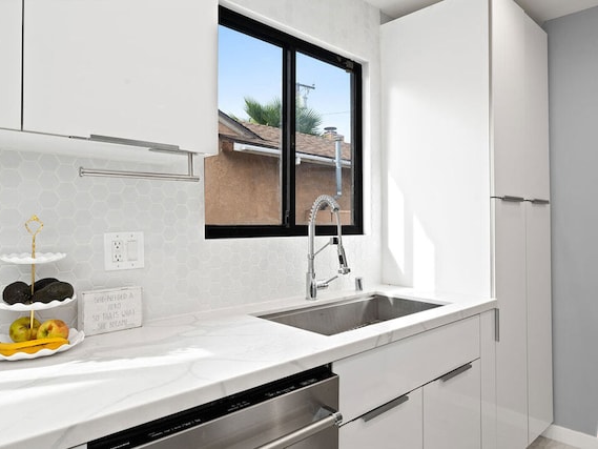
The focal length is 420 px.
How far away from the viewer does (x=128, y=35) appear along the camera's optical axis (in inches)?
44.8

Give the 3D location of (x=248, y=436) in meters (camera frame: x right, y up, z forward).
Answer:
(-0.12, -0.51, 1.01)

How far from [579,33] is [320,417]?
276cm

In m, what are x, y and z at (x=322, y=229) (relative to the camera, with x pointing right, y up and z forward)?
(0.13, -0.03, 2.26)

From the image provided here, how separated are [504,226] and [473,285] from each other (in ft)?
1.14

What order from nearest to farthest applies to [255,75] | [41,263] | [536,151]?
[41,263], [255,75], [536,151]

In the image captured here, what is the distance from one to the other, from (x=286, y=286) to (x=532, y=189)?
5.13 feet

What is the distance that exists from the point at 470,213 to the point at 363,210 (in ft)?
2.03

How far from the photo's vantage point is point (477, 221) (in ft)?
6.85

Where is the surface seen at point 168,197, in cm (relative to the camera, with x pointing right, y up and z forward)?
(-50, 10, 162)

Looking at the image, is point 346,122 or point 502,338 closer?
point 502,338

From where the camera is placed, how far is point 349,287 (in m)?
2.30

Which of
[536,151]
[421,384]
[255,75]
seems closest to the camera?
[421,384]

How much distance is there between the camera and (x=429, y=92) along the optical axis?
2.28 meters

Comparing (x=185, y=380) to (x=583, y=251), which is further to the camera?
(x=583, y=251)

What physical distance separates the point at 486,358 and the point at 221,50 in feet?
6.27

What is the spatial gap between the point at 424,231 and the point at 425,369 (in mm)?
904

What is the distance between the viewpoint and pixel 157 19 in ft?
3.89

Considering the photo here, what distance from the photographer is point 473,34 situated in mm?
2098

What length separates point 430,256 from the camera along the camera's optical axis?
227cm

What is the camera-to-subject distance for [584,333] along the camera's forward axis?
2488 mm

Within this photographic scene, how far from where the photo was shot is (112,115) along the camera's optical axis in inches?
43.7

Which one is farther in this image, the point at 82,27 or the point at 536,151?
the point at 536,151
